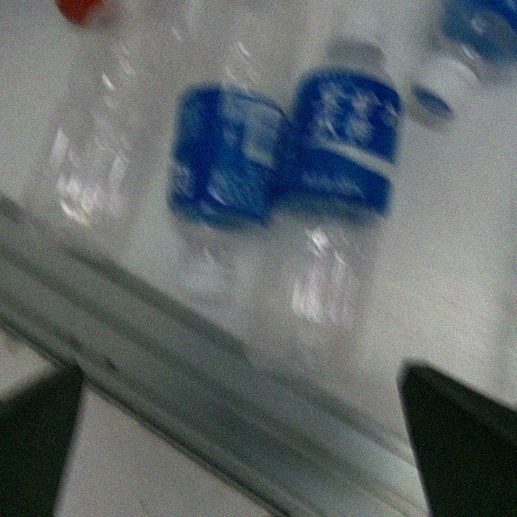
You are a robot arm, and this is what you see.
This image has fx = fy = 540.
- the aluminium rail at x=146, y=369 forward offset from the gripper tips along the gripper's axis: 11.7 cm.
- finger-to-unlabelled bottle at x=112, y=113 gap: 24.8 cm.
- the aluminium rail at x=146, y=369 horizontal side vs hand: Left.
